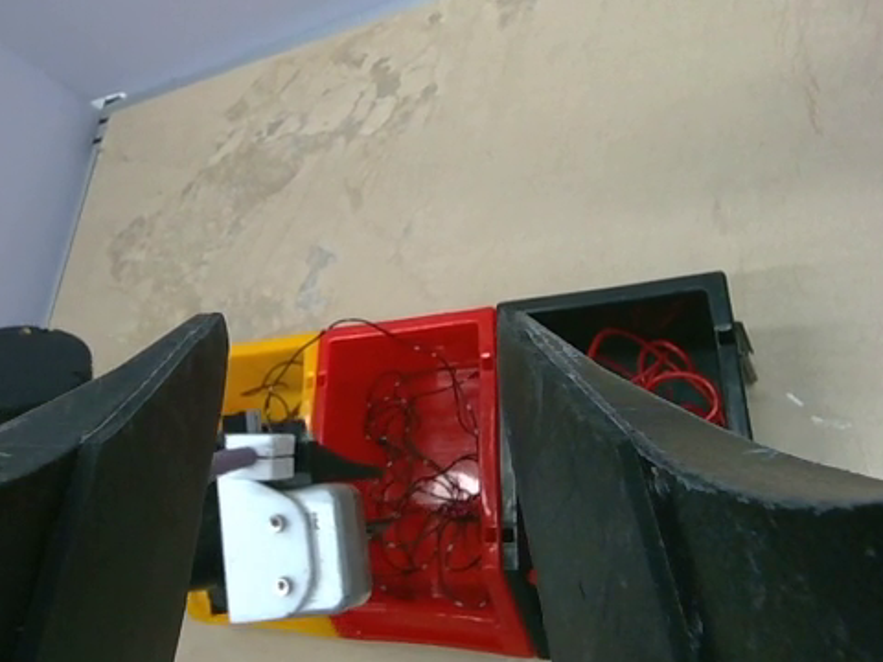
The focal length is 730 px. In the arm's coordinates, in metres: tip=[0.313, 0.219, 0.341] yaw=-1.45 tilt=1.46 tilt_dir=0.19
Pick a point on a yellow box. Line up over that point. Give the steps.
Yellow box: at (273, 370)
Going straight down, the gripper lands at: (696, 547)
Error right in the image ≈ -0.243 m
Error up in the image ≈ 0.132 m
Image right, in the arm's axes = (cos(yaw), sin(yaw)) = (cos(-1.45), sin(-1.45)) = (0.121, -0.993)
Image up, in the arm's axes = (-sin(yaw), cos(yaw)) = (0.993, 0.121)
Move = error right × image right + error up × image up = -0.243 × (0.121, -0.993) + 0.132 × (0.993, 0.121) = (0.102, 0.257) m
New position = tip + move = (0.313, 0.219) + (0.102, 0.257) = (0.415, 0.476) m
Length of the move = √(0.102² + 0.257²) = 0.277 m
Lined up before the move (within 0.02 m)? 0.277 ≥ 0.02, so no
